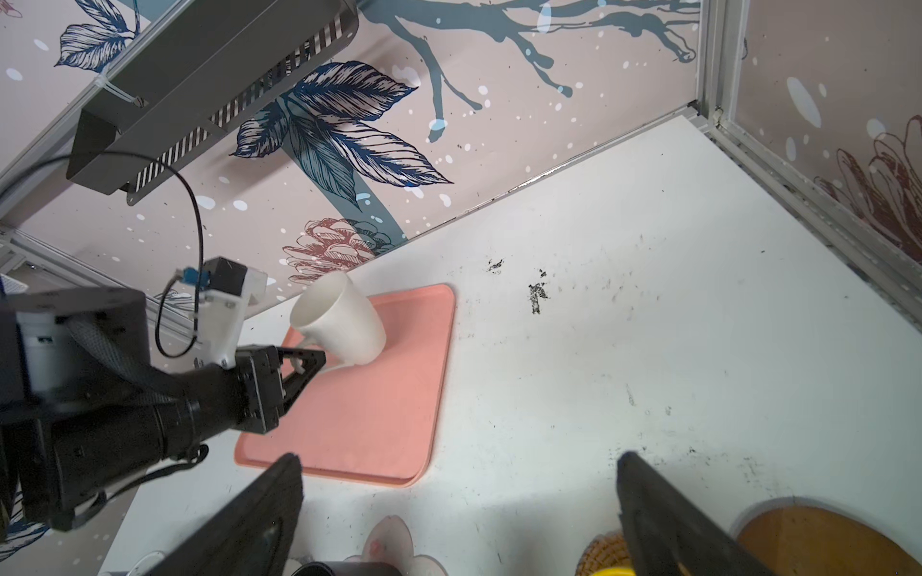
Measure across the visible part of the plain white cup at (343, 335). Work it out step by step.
Real size ≈ 11.9 cm
Opposite edges: (305, 290), (368, 363)
Size in pixels = √((368 - 305)² + (363 - 290)²) = 96 px
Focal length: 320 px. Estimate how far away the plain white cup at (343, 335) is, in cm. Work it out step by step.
Distance from the camera = focal length × real size / size in pixels = 320 × 11.9 / 96 = 39.7 cm
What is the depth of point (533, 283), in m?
0.456
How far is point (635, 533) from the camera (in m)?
0.084
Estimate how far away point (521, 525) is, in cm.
31.0
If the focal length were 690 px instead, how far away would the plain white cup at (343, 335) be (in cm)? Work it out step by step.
Distance from the camera = focal length × real size / size in pixels = 690 × 11.9 / 96 = 85.5 cm
